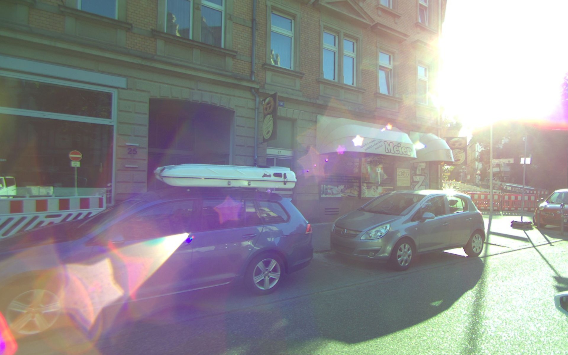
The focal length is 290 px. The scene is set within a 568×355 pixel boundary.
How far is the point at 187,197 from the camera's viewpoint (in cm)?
396

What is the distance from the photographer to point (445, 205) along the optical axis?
6.38 meters

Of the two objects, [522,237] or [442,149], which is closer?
[522,237]

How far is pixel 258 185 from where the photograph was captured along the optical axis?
427 cm

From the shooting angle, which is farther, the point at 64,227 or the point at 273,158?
the point at 273,158

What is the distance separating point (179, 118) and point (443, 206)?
1116 cm

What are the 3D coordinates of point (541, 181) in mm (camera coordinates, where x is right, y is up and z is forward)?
(35319, -199, 40287)

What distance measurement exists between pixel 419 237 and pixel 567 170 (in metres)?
36.7

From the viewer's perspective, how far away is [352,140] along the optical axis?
10.1 m

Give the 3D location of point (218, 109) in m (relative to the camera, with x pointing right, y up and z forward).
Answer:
(-2.57, 2.58, 11.09)

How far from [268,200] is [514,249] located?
6.83m

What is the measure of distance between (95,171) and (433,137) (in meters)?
12.8

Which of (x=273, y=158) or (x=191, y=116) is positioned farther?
(x=191, y=116)

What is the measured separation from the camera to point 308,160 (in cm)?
1077

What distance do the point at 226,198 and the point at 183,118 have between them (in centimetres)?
1004

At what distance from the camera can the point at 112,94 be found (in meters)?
7.60

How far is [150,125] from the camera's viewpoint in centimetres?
1200

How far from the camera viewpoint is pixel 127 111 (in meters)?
7.80

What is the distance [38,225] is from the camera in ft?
13.1

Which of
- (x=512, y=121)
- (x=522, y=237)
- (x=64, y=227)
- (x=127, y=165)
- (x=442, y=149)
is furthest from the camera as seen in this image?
(x=512, y=121)

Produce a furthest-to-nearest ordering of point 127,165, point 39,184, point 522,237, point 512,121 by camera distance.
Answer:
point 512,121 → point 39,184 → point 522,237 → point 127,165

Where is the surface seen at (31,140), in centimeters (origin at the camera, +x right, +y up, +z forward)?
(-940, 137, 1075)

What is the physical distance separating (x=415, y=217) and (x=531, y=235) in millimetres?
6060
